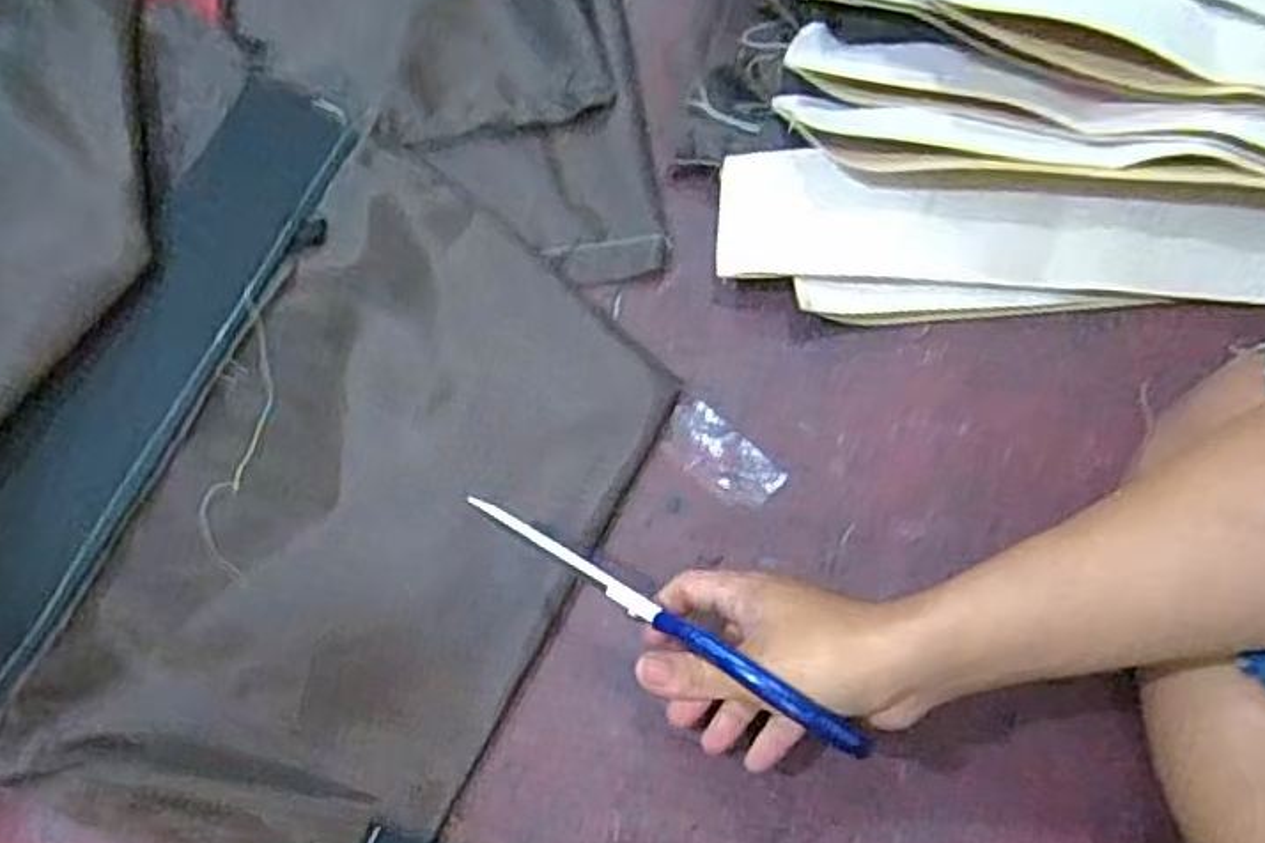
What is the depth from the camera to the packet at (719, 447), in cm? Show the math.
Opposite edges: (672, 414), (772, 500)
Real size across the line of sight ≈ 7.3 cm
Size in pixels = √((772 - 672)² + (500 - 414)²) = 132 px
Focal length ≈ 1010 px
Distance = focal length × real size / size in pixels = 1010 × 7.3 / 132 = 55.9 cm
